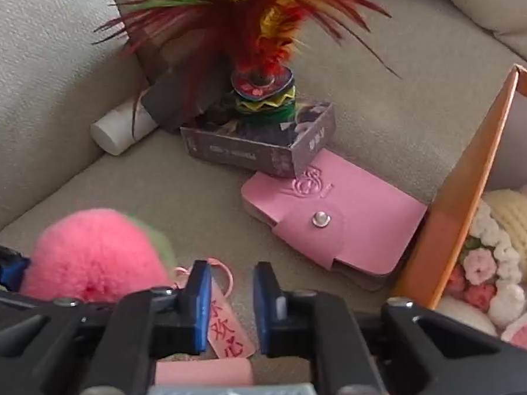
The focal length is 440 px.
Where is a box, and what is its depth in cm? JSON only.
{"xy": [279, 150], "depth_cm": 25.2}
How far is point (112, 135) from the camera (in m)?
0.319
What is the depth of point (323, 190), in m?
0.261
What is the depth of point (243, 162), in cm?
27.6
